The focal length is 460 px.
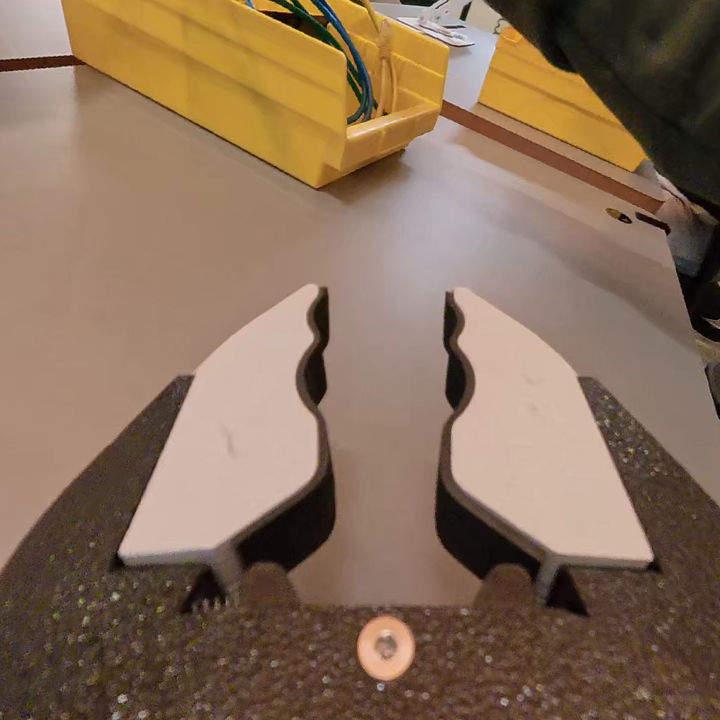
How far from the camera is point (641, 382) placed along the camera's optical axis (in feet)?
0.992

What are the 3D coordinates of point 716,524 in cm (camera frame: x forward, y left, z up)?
(6.4, -5.1, -2.3)

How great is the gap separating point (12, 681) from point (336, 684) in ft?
0.117

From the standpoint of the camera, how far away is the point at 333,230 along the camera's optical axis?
33.1 centimetres

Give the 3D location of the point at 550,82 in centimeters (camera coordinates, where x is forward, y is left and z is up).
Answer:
(63.0, -28.1, 40.4)

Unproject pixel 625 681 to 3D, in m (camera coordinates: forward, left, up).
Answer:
(0.047, -0.027, -0.032)

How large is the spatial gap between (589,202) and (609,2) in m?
0.318

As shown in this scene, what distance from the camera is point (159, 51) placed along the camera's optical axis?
0.362 m

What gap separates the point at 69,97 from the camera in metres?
0.362

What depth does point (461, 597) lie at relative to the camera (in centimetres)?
17.5

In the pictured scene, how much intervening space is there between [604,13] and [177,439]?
1.132 ft

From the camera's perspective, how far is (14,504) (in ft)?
0.525

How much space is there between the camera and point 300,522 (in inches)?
2.81

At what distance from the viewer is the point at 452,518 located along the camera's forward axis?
0.241 feet

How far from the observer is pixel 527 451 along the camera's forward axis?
7.6 centimetres
